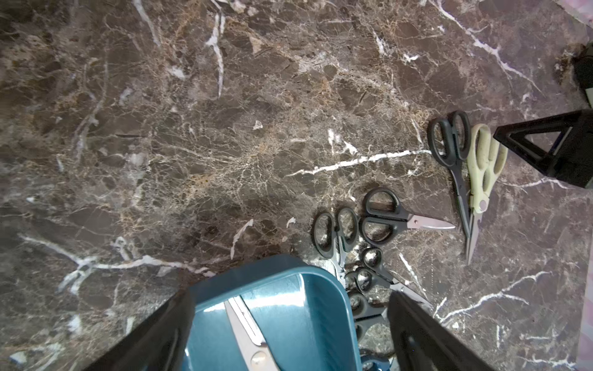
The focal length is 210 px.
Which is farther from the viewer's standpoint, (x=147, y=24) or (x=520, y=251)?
(x=520, y=251)

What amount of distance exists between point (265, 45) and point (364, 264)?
0.255 metres

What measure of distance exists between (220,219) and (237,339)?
112 millimetres

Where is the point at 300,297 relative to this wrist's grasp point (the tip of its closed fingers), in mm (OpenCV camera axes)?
(11, 66, 135)

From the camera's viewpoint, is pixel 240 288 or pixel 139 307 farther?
pixel 139 307

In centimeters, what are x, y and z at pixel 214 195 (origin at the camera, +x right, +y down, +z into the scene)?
(-7.4, 0.9, 20.2)

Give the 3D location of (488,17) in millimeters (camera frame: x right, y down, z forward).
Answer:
(299, -235, 311)

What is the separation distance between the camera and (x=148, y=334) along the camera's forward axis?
0.068 meters

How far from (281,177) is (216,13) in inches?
6.20

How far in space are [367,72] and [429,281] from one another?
0.283 m

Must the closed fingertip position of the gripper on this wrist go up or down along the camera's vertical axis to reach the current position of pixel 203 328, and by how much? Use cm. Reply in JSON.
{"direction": "down", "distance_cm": 7.8}

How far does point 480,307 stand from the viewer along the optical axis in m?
0.338

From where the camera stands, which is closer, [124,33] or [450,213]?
[124,33]

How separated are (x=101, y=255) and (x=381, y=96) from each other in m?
0.326

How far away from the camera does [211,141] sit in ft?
0.653

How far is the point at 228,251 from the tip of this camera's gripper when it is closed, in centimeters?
12.9

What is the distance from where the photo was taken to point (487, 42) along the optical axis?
0.314 meters

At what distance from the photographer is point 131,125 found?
17.8 centimetres

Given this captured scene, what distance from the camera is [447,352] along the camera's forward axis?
0.210 ft

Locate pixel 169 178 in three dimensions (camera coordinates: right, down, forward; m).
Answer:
(-0.110, -0.006, 0.189)

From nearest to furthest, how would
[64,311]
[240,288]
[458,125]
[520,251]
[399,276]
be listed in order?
1. [240,288]
2. [64,311]
3. [399,276]
4. [458,125]
5. [520,251]

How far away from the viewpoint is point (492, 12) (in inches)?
12.34

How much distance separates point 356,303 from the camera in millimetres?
260

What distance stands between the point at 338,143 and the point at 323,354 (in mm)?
226

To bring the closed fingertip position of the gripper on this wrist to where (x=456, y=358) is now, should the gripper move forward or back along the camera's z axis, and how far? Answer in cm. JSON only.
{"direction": "back", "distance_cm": 3.3}

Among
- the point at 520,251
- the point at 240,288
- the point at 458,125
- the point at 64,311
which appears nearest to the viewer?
the point at 240,288

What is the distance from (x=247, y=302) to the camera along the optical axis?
0.212 m
